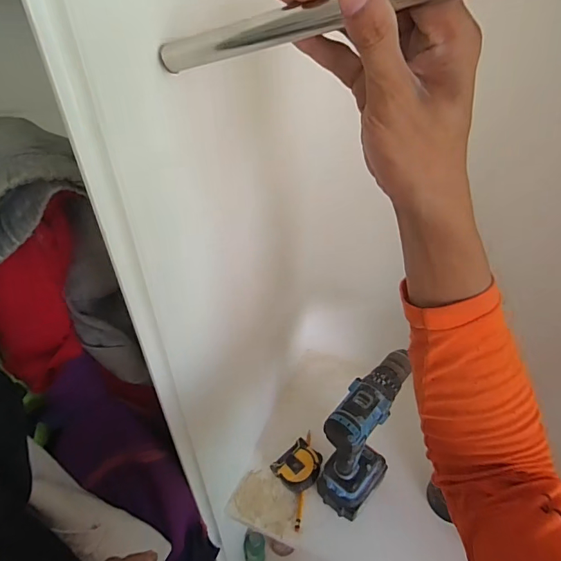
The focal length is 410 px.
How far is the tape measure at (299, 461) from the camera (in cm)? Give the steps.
Edges: (316, 450), (283, 483)
Actual span: about 8.3 cm
Span in the image = sqrt((316 - 283)^2 + (483 - 450)^2) = 47 px
Depth = focal length * actual span / span in the image = 410 * 8.3 / 47 = 72.4 cm
